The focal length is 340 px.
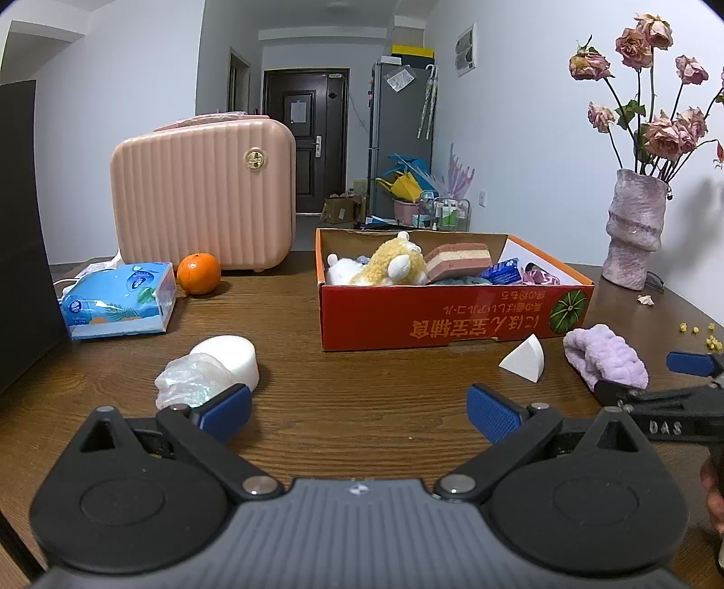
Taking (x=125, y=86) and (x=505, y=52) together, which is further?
(x=125, y=86)

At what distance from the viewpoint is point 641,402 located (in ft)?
0.51

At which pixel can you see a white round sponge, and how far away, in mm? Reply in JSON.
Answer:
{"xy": [229, 358], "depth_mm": 254}

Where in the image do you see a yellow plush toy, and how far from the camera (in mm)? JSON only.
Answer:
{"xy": [394, 263], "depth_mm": 306}

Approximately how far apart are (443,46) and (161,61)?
2347mm

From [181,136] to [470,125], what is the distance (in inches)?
79.13

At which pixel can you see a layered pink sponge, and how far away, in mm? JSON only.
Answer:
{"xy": [457, 261], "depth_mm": 382}

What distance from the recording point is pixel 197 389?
0.632 feet

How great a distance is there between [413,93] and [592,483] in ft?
10.44

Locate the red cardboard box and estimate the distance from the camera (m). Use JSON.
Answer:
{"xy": [453, 317], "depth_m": 0.327}

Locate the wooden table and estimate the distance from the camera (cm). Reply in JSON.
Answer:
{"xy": [362, 376], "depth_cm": 29.7}

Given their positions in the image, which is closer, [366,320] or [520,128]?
[366,320]

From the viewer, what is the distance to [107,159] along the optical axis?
213.0 centimetres

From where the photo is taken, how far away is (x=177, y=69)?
75.11 inches

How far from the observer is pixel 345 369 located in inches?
12.03

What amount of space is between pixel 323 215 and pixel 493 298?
4081 millimetres

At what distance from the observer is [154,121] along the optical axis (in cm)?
207.3

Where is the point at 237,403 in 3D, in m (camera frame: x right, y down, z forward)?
(-0.047, 0.039, 0.121)

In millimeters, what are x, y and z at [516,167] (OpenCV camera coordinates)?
(746, -647, 1408)

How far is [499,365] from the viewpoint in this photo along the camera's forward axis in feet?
1.03

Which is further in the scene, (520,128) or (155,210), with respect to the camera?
(520,128)

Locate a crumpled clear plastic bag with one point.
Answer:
[192, 381]

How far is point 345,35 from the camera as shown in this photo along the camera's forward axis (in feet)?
11.16
